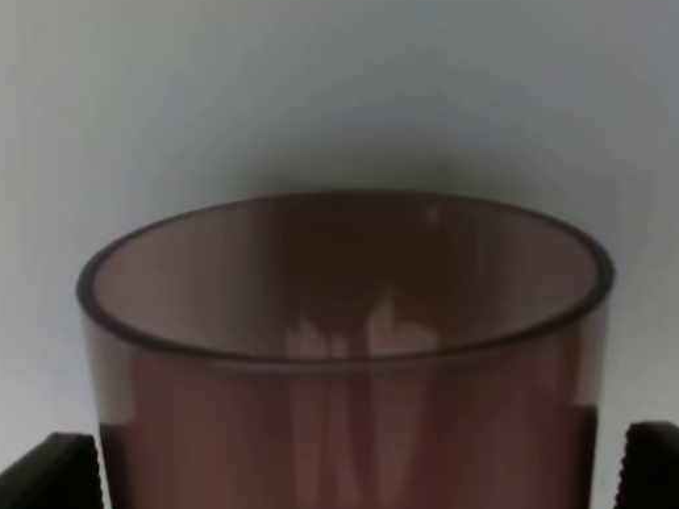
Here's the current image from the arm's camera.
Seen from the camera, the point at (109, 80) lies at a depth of 0.132m.
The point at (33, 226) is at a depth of 0.137m.
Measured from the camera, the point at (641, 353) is 0.143m away.
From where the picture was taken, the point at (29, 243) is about 0.138m away.
